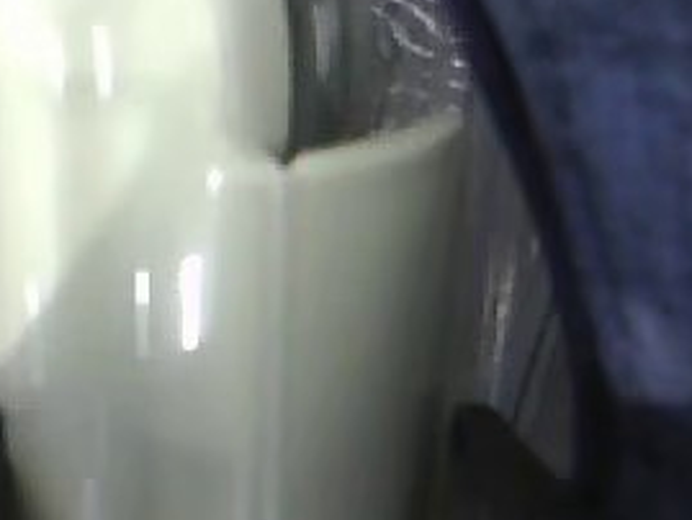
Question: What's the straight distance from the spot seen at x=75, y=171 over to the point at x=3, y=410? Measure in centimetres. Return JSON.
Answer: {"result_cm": 2.5}

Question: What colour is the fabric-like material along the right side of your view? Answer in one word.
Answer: Blue

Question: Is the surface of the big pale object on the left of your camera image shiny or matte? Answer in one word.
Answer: Shiny

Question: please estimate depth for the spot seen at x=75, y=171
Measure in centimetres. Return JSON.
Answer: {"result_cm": 9.3}

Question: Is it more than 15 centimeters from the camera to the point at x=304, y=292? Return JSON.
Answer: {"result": false}

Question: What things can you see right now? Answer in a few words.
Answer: A glossy whitish curved object, crinkly clear plastic-like material, blue fabric-like material

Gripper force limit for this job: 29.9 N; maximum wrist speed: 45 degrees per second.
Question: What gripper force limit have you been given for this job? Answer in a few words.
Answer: 29.9 N

